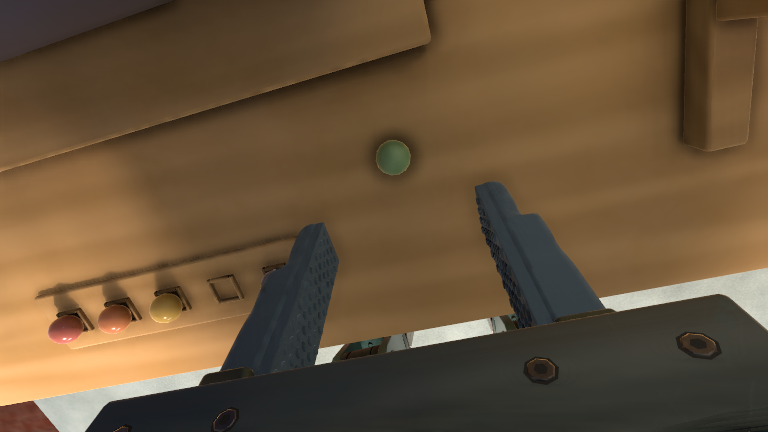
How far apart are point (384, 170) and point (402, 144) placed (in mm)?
14

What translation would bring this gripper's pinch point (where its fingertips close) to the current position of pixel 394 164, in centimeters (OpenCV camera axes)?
(-0.3, -2.6, 1.4)

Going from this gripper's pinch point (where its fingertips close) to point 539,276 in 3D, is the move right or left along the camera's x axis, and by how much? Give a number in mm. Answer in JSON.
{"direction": "right", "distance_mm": 29}

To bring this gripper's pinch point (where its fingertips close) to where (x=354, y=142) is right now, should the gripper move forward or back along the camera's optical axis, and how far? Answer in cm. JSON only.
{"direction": "forward", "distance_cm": 2.7}

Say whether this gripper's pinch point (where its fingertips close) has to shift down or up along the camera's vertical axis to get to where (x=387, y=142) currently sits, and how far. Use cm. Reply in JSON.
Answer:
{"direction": "up", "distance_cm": 3.6}

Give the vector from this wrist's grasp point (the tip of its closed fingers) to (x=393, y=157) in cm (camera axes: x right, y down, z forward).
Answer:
(-0.3, -2.9, 1.3)

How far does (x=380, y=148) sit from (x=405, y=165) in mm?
13

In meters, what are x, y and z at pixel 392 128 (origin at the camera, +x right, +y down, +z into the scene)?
(0.004, -0.040, 0.176)

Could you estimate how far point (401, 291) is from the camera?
211mm

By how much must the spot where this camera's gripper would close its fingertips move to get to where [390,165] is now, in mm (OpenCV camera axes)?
(-5, -26, 14)

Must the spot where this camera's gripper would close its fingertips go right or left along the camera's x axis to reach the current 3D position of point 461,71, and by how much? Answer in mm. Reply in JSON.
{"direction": "right", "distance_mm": 26}

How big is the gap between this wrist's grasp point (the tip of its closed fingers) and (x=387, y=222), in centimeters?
4.3

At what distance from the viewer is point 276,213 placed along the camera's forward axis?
0.645 ft

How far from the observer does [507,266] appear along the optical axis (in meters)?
0.099

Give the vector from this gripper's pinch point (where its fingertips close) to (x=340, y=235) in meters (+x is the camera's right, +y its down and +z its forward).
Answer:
(-0.030, 0.006, 0.047)

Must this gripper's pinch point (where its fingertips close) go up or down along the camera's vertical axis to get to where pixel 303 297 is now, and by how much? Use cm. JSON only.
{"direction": "down", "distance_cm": 2.1}

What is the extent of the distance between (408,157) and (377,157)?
14mm

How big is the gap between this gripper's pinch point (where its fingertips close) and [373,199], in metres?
0.042

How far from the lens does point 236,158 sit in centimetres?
18.6

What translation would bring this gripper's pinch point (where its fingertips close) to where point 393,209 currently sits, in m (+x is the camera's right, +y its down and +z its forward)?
(-0.003, -0.007, 0.040)
